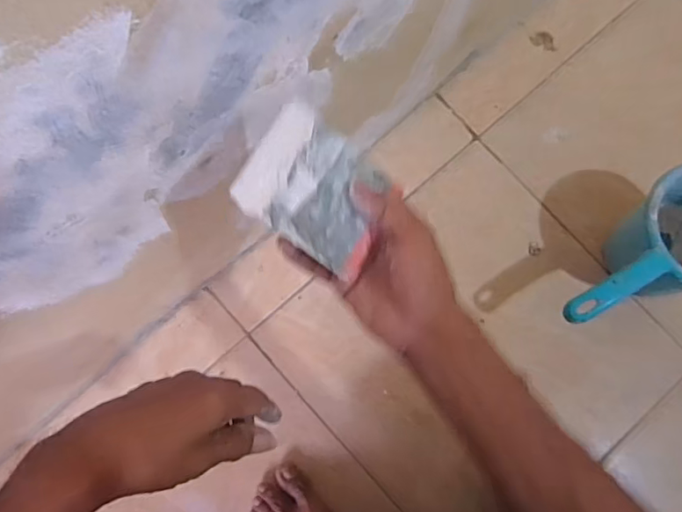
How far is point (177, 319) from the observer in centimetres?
64.6

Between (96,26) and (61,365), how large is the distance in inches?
14.94

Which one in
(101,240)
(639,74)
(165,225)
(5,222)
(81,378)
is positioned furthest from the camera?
(639,74)

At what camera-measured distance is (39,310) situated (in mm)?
411

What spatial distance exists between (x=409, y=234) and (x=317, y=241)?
6.2 cm

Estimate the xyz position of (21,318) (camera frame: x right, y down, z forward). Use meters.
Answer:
(-0.246, 0.049, 0.398)

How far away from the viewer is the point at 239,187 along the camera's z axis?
0.347m

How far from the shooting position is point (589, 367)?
67.4 cm

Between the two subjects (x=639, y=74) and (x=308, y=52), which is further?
(x=639, y=74)

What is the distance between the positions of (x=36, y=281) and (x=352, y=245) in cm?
22.9

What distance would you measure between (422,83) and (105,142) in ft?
1.524

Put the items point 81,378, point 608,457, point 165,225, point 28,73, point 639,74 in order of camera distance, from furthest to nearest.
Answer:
point 639,74 > point 608,457 > point 81,378 > point 165,225 > point 28,73

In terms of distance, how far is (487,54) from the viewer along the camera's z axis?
76.4 cm

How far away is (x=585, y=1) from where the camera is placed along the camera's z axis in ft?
2.605

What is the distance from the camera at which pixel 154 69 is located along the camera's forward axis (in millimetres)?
312

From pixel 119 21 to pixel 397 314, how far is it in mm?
233

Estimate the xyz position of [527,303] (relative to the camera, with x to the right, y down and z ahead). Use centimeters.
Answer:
(23.4, 6.3, 68.5)

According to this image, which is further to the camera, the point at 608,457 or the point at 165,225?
the point at 608,457

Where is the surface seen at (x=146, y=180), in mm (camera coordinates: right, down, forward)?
(-141, -52, 388)

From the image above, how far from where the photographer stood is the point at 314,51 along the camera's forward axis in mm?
442

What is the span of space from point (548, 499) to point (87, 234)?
1.200 feet

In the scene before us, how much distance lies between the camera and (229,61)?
1.189 ft

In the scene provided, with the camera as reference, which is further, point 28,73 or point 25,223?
point 25,223
